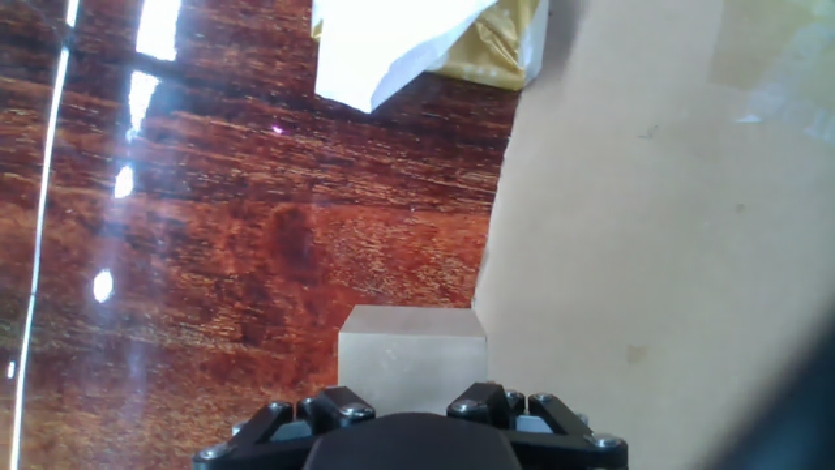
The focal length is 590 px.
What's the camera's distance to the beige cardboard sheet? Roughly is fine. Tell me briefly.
Somewhere near 37 cm.
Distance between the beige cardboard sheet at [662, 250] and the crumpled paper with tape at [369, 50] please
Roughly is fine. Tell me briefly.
22 cm
